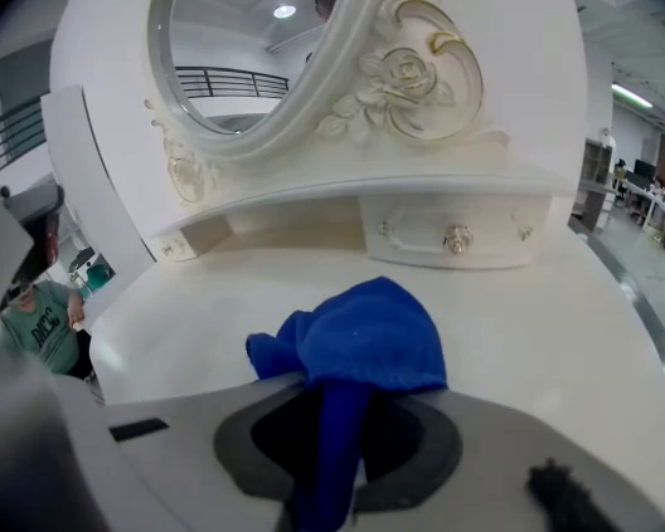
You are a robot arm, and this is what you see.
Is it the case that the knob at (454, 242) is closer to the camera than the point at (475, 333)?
No
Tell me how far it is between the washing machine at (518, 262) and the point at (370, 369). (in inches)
Can't see any washing machine
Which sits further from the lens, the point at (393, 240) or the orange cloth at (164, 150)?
Can't see any orange cloth
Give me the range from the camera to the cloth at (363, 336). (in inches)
About 3.6 in
